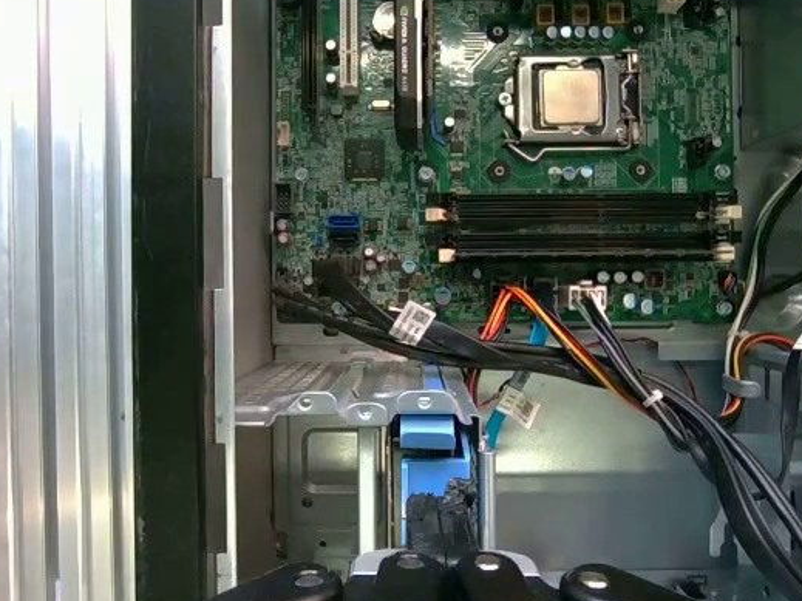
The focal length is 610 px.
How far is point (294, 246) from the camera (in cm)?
32.6
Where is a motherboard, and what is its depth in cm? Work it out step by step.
Position in the image: (504, 73)
Endpoints: (275, 113), (733, 113)
Span in the image = 733 - 275 = 458 px
Actual span ~ 24.5 cm
Depth = focal length * actual span / span in the image = 610 * 24.5 / 458 = 32.6 cm
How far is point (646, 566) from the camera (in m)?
0.34
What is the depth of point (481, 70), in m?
0.33
